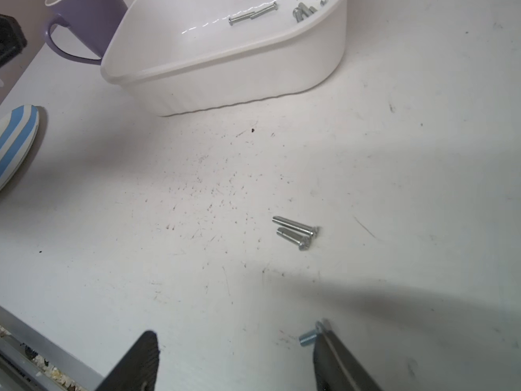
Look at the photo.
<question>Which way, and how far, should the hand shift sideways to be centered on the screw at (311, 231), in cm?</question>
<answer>Right 5.0 cm</answer>
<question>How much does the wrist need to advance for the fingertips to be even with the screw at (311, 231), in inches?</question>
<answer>3.4 in</answer>
